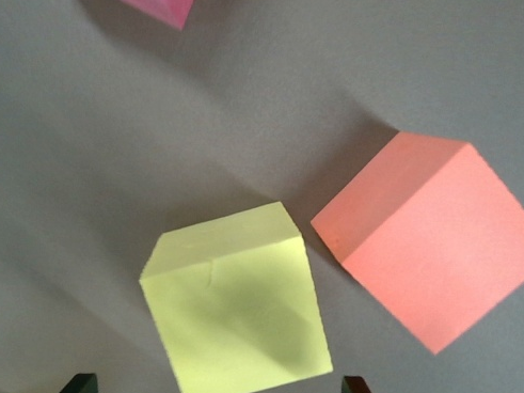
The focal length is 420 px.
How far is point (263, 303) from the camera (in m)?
0.150
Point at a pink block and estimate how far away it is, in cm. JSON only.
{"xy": [426, 228], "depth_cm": 14.9}
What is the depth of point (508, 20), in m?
0.185
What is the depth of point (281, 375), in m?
0.160
